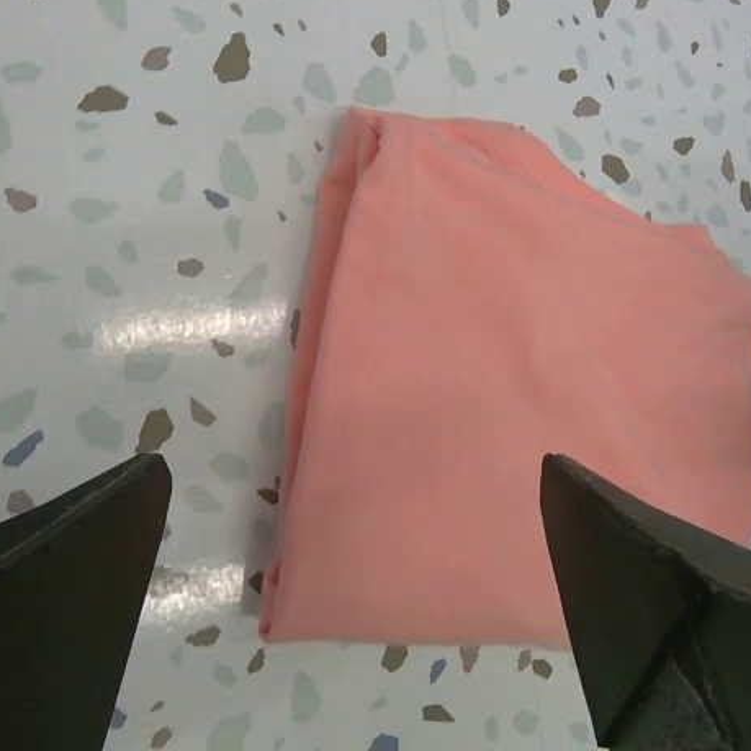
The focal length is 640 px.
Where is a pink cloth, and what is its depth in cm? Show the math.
Position in the image: (501, 318)
Edge pixels: (498, 642), (561, 163)
Size in pixels = √((561 - 498)² + (642 - 163)²) = 483 px
Actual size ≈ 23.8 cm
Depth = focal length · actual size / size in pixels = 640 · 23.8 / 483 = 31.5 cm
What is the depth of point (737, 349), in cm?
35.3
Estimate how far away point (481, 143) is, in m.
0.313
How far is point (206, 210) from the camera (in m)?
0.266
